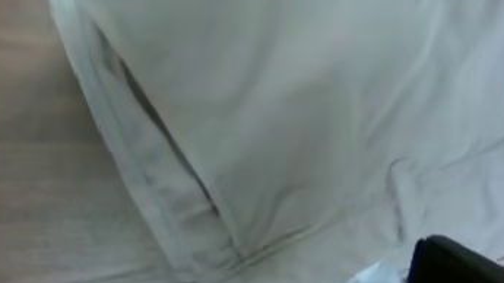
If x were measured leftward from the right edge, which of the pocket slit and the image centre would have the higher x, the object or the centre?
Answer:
the object
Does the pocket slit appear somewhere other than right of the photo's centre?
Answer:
yes
